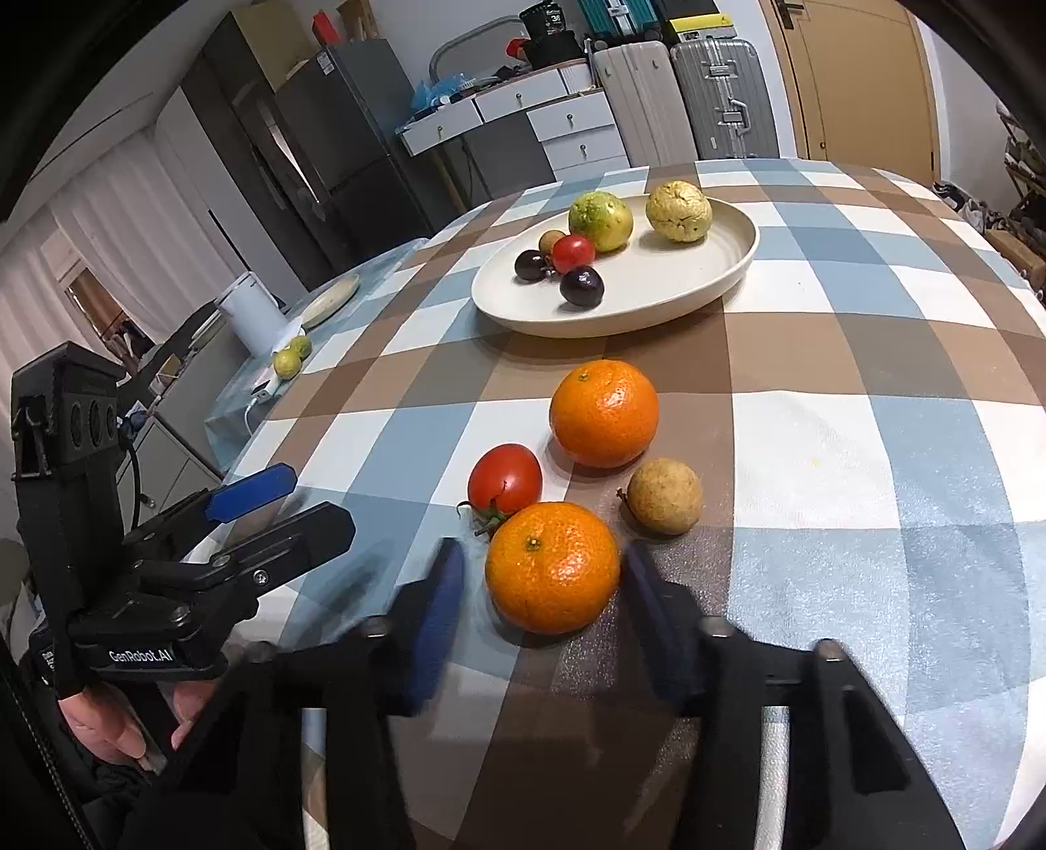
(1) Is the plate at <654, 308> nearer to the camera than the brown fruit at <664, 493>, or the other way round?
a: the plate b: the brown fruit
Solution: b
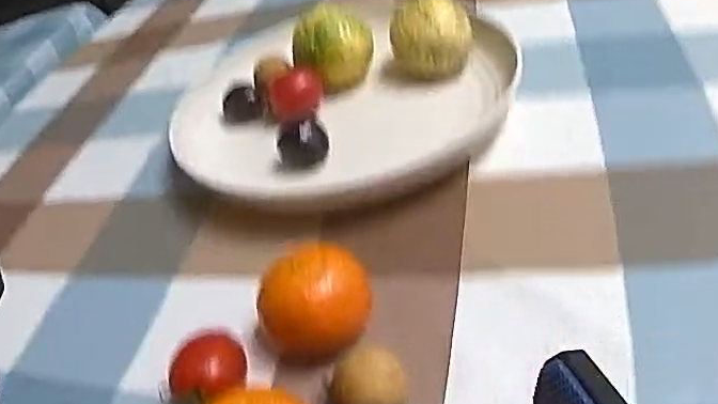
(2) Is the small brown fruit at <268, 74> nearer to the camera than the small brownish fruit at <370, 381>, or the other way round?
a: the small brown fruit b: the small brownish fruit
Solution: b
